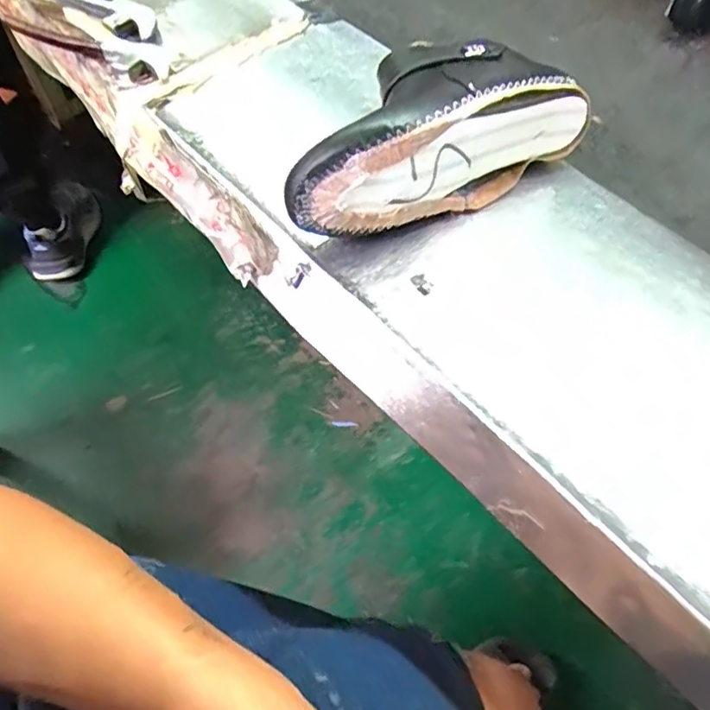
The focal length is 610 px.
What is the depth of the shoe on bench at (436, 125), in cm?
44.6
